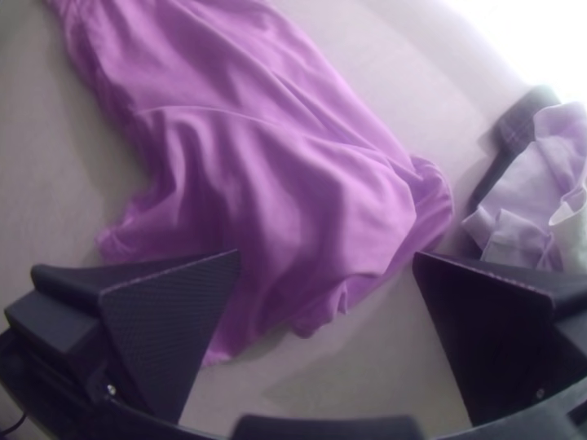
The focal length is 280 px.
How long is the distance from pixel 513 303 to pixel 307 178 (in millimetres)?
119

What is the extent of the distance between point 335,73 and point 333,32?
6.0cm

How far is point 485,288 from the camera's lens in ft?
0.19

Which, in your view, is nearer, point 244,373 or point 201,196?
point 201,196

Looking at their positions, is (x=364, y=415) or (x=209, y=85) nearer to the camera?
(x=209, y=85)

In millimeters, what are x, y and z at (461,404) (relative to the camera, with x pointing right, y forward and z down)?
(162, 204, 200)

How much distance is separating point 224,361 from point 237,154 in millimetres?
151

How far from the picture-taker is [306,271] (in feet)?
0.50

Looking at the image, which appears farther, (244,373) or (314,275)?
(244,373)

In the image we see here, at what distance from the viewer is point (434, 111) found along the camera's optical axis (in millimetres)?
205

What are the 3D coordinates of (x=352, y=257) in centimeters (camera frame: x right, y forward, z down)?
(3.0, 14.3, 2.0)

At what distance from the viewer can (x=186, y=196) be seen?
0.16 m

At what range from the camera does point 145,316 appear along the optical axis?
0.06 meters

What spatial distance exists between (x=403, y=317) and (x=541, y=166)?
17.3 cm

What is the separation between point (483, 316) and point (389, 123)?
17.9cm

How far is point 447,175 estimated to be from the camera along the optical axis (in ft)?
0.67

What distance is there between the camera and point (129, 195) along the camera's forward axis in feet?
0.62

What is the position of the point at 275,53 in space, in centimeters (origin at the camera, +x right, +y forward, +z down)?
(-1.6, 17.0, -11.5)

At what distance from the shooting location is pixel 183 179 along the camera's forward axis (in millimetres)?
159

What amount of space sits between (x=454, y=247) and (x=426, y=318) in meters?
0.06

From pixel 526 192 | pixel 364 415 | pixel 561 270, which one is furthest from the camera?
pixel 364 415

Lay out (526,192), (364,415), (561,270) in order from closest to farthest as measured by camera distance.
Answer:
(561,270) < (526,192) < (364,415)

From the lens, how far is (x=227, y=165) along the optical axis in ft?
0.51
